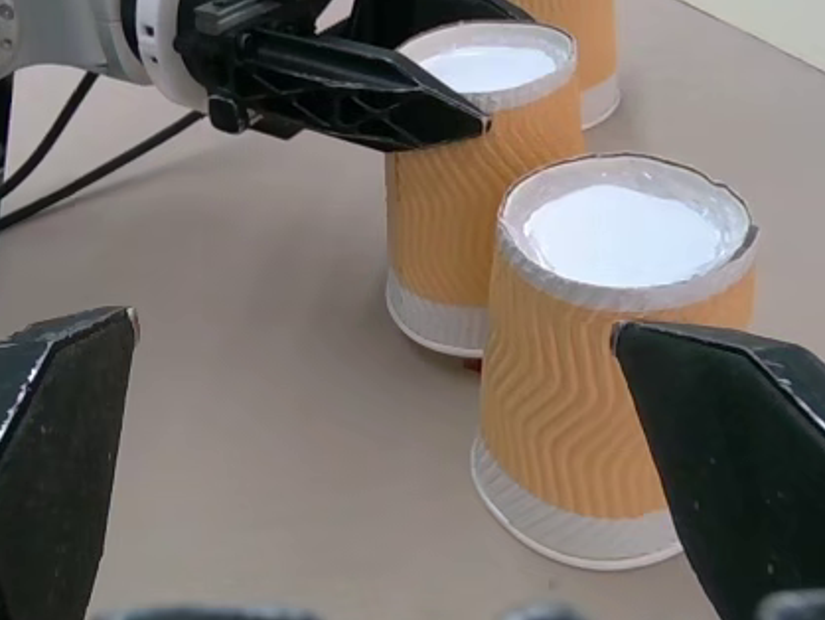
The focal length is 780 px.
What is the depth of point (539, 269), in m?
0.160
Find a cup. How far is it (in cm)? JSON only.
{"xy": [610, 237], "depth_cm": 16.2}
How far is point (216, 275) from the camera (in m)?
0.318
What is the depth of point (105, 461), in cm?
9.0
